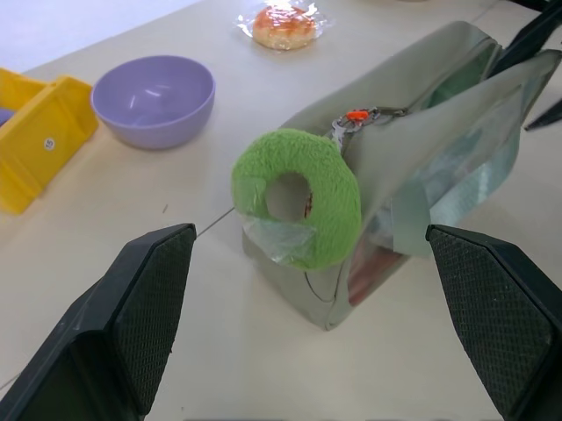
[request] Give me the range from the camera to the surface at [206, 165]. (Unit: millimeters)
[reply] 385
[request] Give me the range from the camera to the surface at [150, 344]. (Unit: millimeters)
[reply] 71
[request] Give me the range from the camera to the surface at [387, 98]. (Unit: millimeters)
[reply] 219
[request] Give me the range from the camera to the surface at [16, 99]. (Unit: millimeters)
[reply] 393
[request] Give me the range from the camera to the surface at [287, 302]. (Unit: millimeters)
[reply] 289
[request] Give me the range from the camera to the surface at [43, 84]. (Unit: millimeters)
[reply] 374
